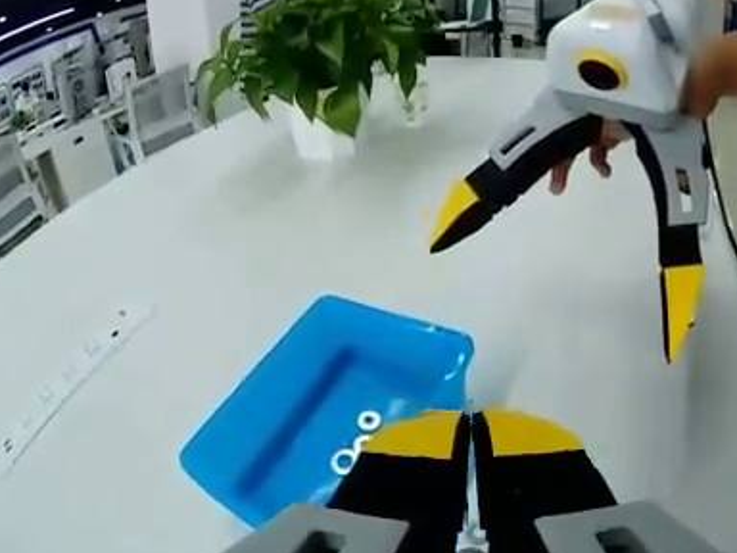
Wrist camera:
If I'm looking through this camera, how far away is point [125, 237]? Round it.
Close to 58 cm.
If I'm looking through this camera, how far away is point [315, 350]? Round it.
Close to 30 cm.
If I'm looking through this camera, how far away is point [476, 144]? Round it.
Close to 65 cm.
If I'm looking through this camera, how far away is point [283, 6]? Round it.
Close to 53 cm.
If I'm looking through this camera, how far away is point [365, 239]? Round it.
Close to 46 cm.
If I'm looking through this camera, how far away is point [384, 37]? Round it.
Close to 50 cm.
